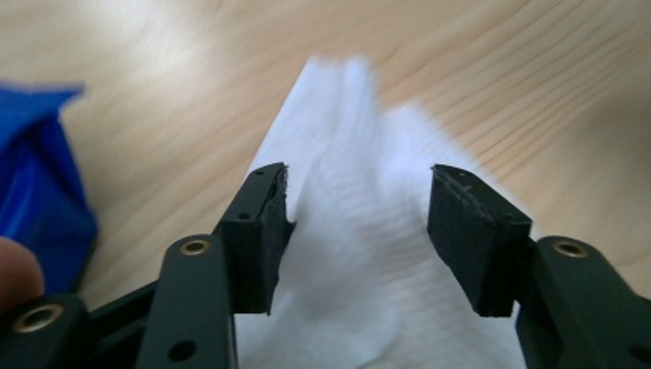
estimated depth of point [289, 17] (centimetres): 19.8
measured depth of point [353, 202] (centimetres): 13.2
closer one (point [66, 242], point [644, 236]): point [66, 242]
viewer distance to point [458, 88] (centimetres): 17.3
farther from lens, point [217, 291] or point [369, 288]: point [369, 288]
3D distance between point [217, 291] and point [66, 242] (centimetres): 7.6
